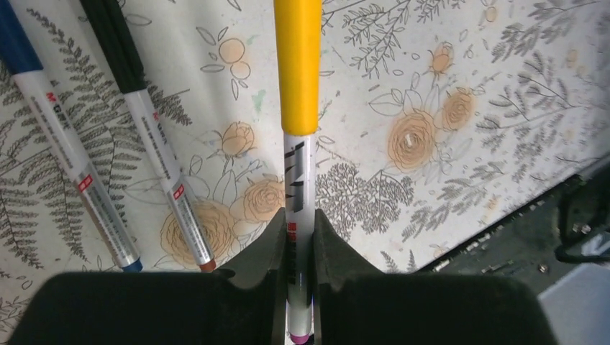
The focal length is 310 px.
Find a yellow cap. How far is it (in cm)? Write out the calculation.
Position in the image: (303, 39)
Edges: (278, 67), (319, 67)
Apparent size = 319 - 278 = 41 px
True size ≈ 1.0 cm
Distance from the camera = focal length · true size / apparent size = 310 · 1.0 / 41 = 7.6 cm
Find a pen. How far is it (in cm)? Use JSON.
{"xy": [18, 54], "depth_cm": 11.4}
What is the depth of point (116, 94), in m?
0.14
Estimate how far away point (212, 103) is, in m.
0.15
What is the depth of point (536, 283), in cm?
31.7
